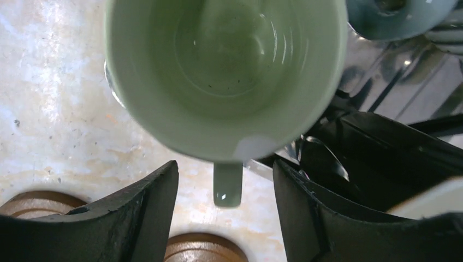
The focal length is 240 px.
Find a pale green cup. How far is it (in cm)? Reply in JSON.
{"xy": [225, 65], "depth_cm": 16.9}
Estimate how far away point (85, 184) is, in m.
0.208
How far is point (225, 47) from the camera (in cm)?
16.5
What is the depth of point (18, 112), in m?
0.182
